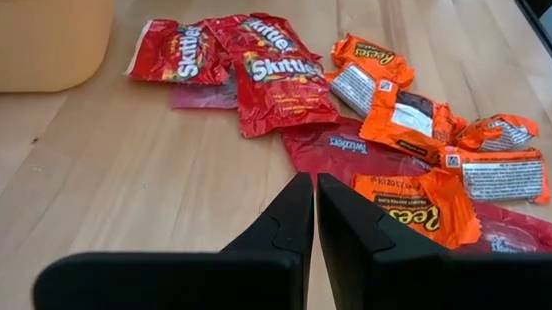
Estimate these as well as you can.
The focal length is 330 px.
<question>In a y-up frame laid over the photo, is the y component of the offset vector from the red candy packet at pixel (326, 146) toward the pale pink-mauve packet at pixel (192, 96) positive or negative? Return JSON.</question>
<answer>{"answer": "positive"}</answer>
<question>Which of the pale pink-mauve packet at pixel (192, 96) or the red candy packet at pixel (326, 146) sits with a smaller gap to the image's upper border? Return JSON.</question>
<answer>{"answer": "the pale pink-mauve packet"}</answer>
<question>Of the red candy packet at pixel (326, 146) and the pale pink-mauve packet at pixel (192, 96), how many sit further right in the photo than the pale pink-mauve packet at pixel (192, 96): none or one? Return JSON.</question>
<answer>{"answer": "one"}</answer>
<question>For someone facing the camera, would it be right to tell them the pale pink-mauve packet at pixel (192, 96) is on their left compared to the red candy packet at pixel (326, 146)? Return JSON.</question>
<answer>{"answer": "no"}</answer>
